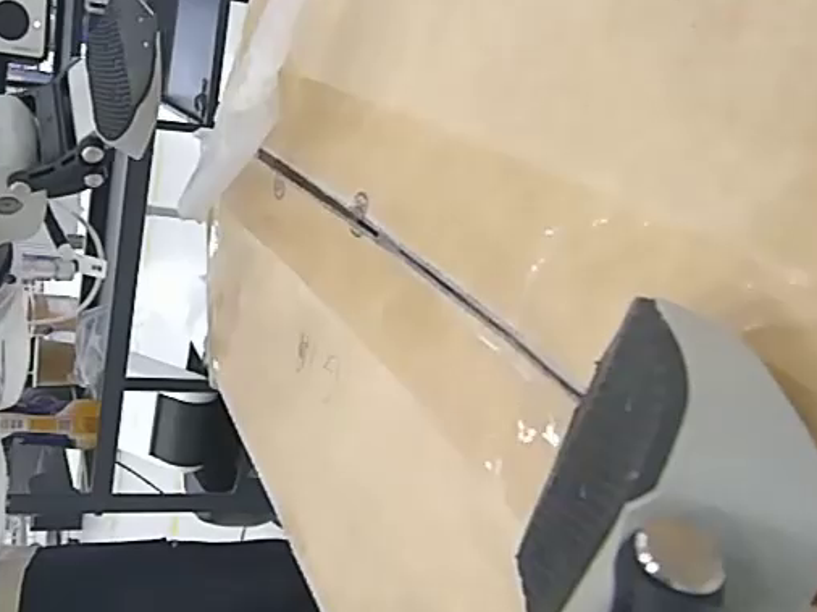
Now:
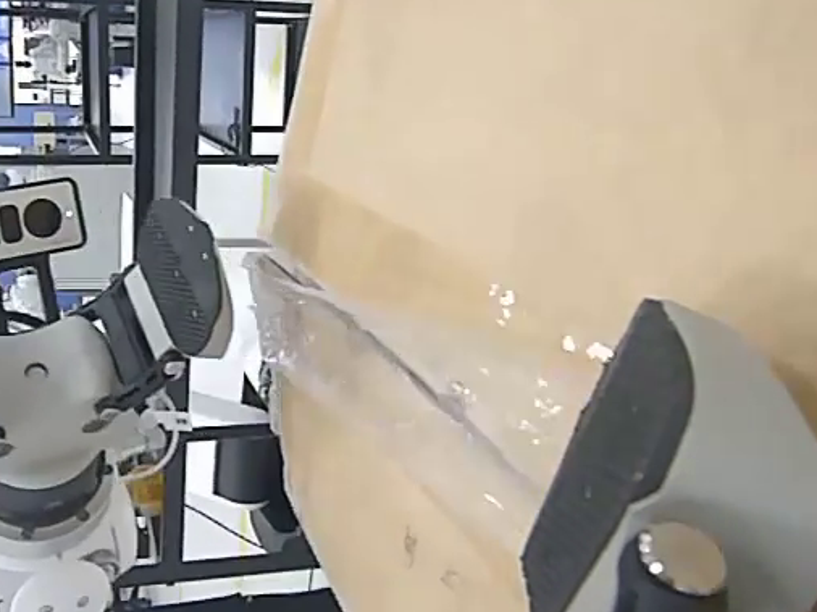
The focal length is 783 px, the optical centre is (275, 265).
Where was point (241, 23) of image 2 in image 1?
out of view
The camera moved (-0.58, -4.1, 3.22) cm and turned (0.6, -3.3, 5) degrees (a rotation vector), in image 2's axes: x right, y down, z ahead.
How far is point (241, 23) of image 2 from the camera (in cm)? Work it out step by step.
Same point in image 1: out of view, so can't triangulate
Estimated depth ≈ 159.6 cm
